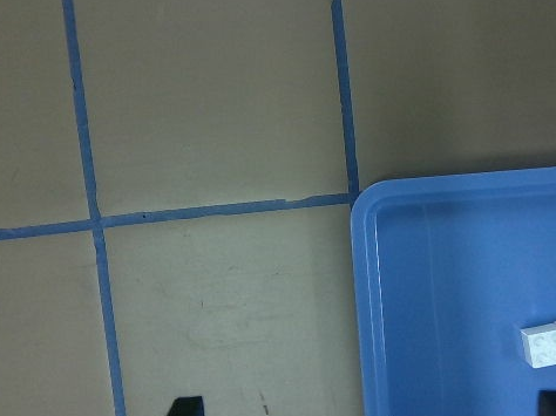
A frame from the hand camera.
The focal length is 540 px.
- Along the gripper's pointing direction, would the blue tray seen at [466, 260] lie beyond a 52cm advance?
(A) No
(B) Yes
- A
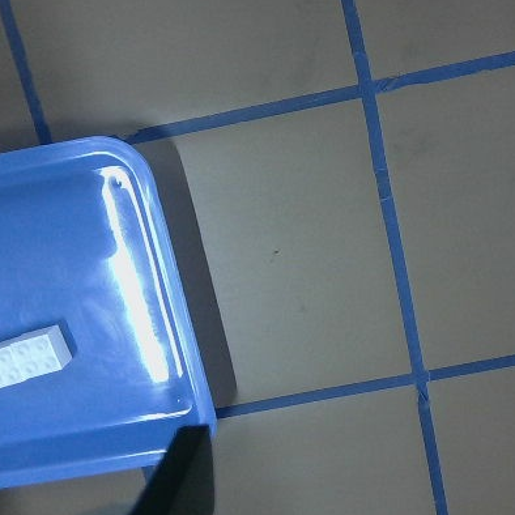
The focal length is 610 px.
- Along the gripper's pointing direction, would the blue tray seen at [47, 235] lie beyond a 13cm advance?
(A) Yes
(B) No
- A
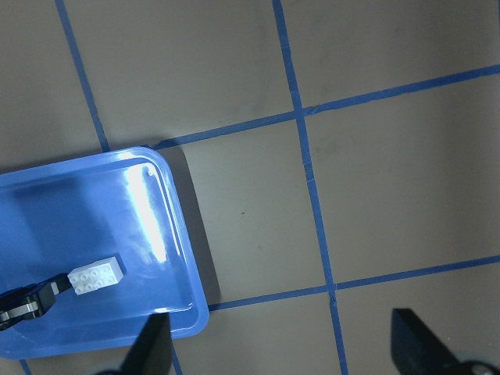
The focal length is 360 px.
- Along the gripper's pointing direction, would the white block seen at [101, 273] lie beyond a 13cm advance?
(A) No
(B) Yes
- B
